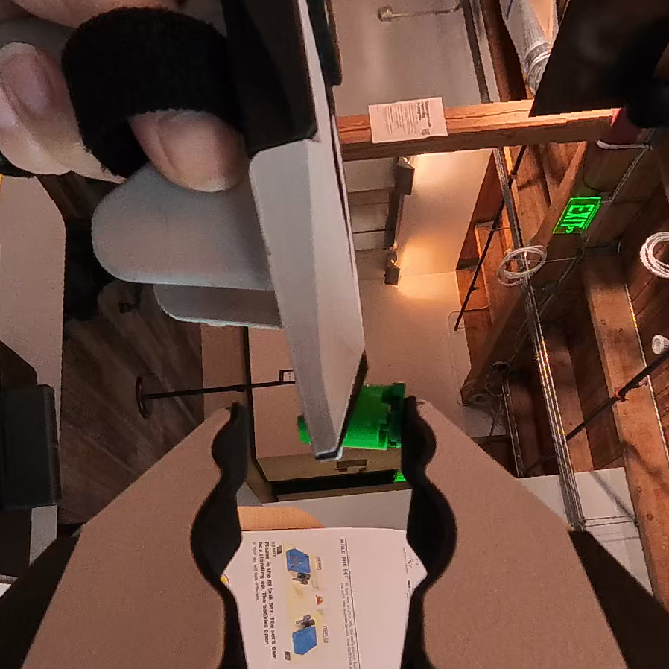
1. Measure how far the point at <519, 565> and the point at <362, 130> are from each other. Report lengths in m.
It's about 3.922 metres.
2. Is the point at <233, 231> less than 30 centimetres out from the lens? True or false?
true
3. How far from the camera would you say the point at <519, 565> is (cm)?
I'd estimate 8.2 centimetres.
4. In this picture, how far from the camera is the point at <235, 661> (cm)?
Estimated at 6.7 centimetres.
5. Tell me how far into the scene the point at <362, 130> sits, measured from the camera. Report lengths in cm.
Approximately 382.8 centimetres.
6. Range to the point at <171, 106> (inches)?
I'd say 5.2 inches.
